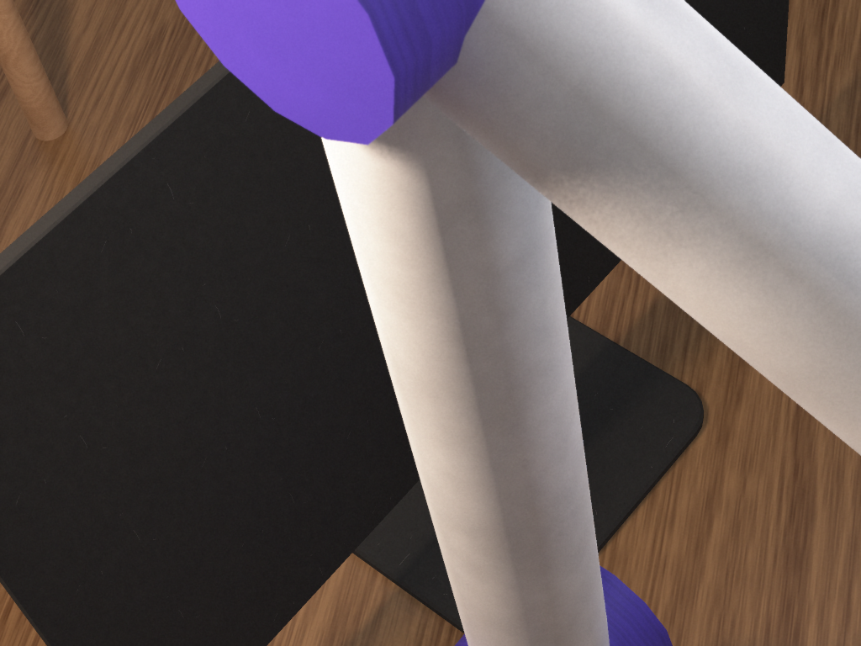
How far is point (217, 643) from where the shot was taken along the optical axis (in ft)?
2.88

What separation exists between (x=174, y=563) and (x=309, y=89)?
0.44 metres

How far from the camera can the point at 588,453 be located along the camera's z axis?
41.70 inches

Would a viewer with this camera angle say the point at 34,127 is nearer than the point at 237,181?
No

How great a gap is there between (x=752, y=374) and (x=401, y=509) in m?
0.24

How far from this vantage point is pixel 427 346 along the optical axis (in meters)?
0.52

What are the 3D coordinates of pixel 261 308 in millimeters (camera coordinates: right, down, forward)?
(-76, -7, 759)

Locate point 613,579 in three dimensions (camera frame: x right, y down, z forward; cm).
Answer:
(8.3, 11.6, 75.8)

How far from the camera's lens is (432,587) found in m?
1.02

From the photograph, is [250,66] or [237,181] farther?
[237,181]

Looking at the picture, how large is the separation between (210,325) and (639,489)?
394 millimetres

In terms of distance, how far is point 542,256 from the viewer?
508mm

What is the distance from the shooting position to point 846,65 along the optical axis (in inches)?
48.65

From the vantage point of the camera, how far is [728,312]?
0.44 metres

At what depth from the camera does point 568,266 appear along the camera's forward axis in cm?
99.1

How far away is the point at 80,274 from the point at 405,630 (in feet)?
1.43

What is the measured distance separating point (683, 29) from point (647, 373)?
0.68m

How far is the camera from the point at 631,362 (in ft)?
3.59

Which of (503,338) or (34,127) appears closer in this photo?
(503,338)

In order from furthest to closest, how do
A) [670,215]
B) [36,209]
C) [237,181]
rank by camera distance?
[36,209] > [237,181] > [670,215]

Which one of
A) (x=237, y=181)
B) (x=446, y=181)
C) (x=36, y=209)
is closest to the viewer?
(x=446, y=181)

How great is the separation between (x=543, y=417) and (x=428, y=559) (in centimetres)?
48.3

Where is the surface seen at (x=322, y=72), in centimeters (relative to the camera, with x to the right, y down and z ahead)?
(-2.6, -6.0, 40.5)
